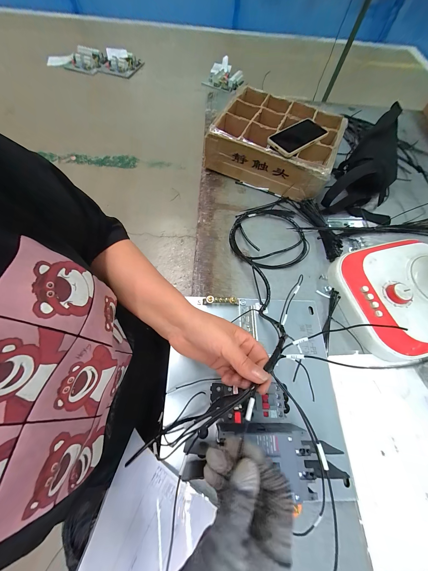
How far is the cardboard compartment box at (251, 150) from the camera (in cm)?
60.2
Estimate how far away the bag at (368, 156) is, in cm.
57.0
